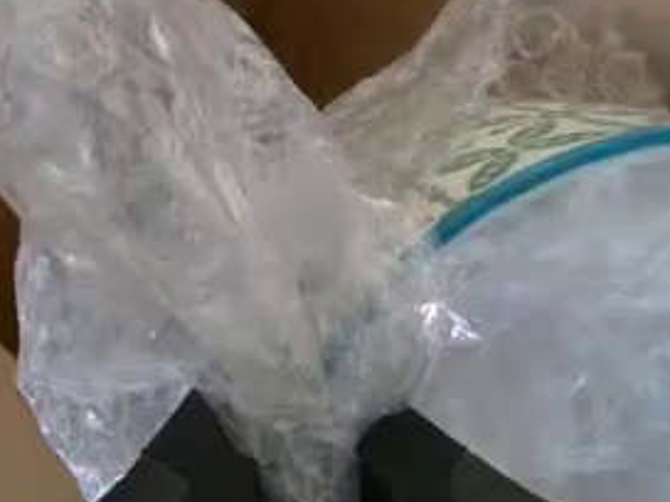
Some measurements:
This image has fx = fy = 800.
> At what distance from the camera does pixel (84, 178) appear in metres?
0.088
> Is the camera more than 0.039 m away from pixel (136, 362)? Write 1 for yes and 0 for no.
1
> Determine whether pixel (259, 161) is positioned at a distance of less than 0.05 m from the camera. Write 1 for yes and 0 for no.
0
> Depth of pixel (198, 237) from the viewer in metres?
0.089
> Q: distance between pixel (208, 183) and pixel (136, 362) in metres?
0.024
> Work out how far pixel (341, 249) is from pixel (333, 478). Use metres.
0.027
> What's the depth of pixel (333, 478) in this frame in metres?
0.079
